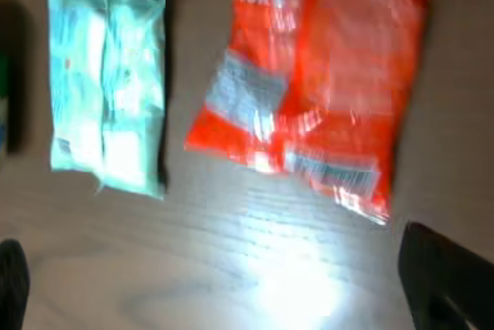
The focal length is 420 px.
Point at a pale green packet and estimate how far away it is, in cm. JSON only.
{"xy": [105, 8], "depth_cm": 22.6}
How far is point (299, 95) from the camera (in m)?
0.184
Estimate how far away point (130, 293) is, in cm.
29.4
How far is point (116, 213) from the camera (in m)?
0.285
